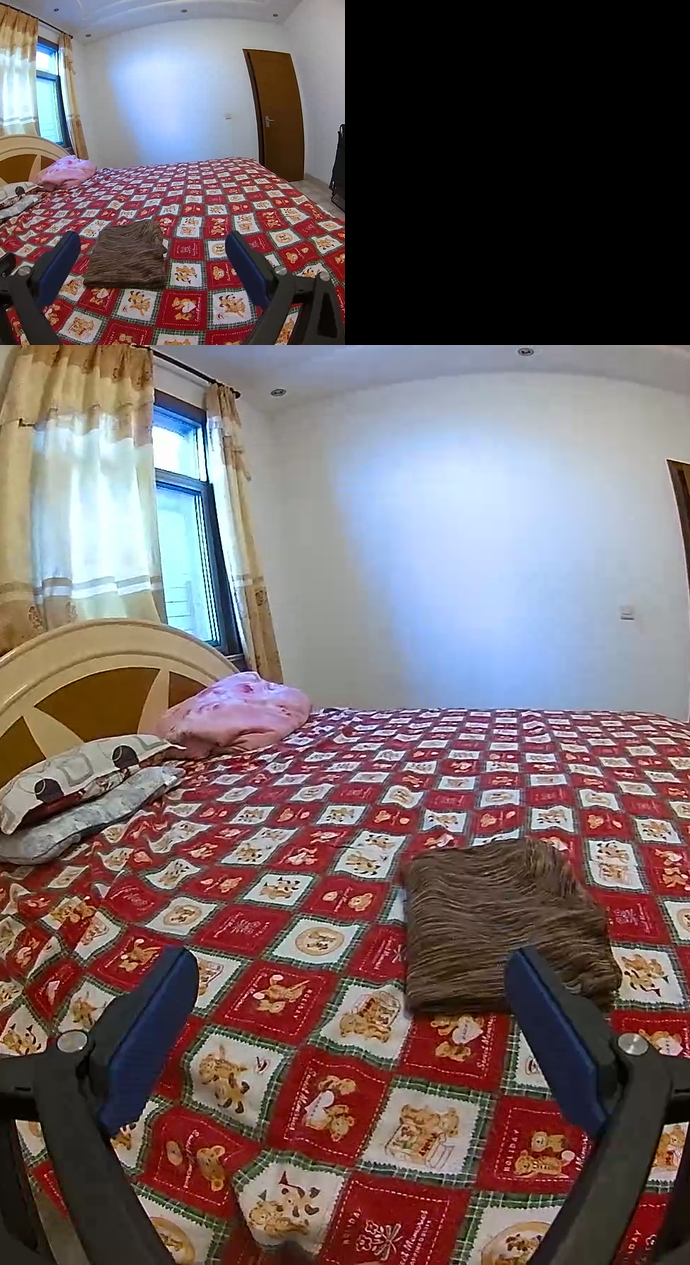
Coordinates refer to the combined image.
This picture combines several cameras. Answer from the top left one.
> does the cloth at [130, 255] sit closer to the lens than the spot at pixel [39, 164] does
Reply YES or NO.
YES
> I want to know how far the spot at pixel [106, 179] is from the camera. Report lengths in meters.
1.345 meters
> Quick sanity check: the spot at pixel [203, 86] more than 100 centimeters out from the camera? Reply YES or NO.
YES
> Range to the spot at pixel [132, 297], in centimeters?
29.9 centimeters
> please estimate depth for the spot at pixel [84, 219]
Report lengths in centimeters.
67.8 centimeters
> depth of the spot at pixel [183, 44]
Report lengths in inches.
82.3 inches
